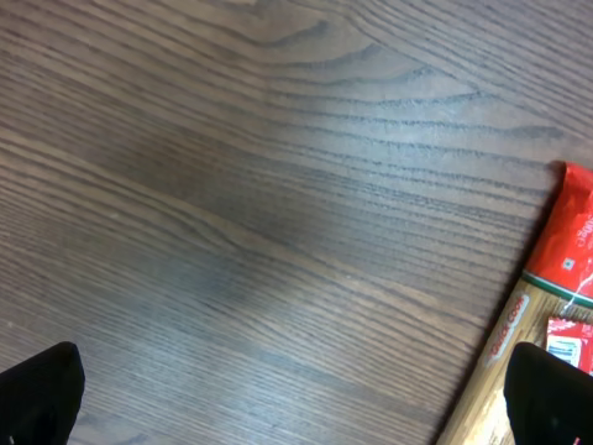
Roughly how far is the spot at (524, 257) from the spot at (455, 334) in the actual scene? Answer in millimetres.
Somewhere around 63 millimetres.
How far back from the lens is the spot at (403, 169)? Answer in millimetres.
Estimated at 234 millimetres.
Please report the distance between the lens and the spot at (59, 226). Answer in millimetres.
The depth is 237 millimetres.
What distance separates the spot at (524, 257) from the camera? Answer in millimetres.
Looks like 246 millimetres.
